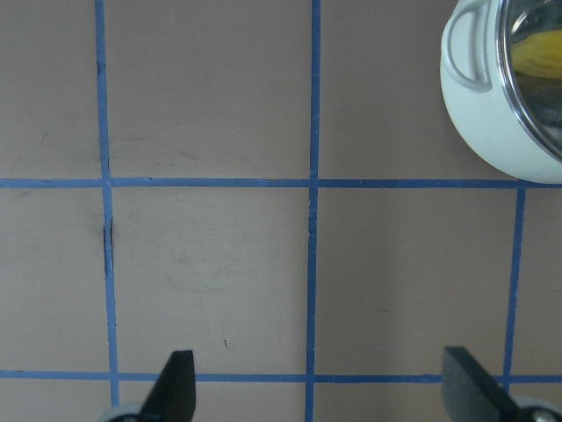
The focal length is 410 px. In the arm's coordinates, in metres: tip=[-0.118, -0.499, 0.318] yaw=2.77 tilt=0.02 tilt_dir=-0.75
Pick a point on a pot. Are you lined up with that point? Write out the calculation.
Pot: at (492, 123)
Where the gripper would land: (298, 234)
Gap right in the picture ≈ 0.172 m
Gap up in the picture ≈ 0.114 m
Picture right, in the arm's axes = (cos(yaw), sin(yaw)) = (cos(2.77), sin(2.77)) = (-0.932, 0.363)
Picture up, in the arm's axes = (-sin(yaw), cos(yaw)) = (-0.363, -0.932)
Move = gap right × picture right + gap up × picture up = 0.172 × (-0.932, 0.363) + 0.114 × (-0.363, -0.932) = (-0.202, -0.044) m
Goal = tip + move = (-0.118, -0.499) + (-0.202, -0.044) = (-0.320, -0.543) m
Distance to move = √((-0.202)² + (-0.044)²) = 0.207 m
Lined up (within 0.02 m)? 0.207 ≥ 0.02, so no
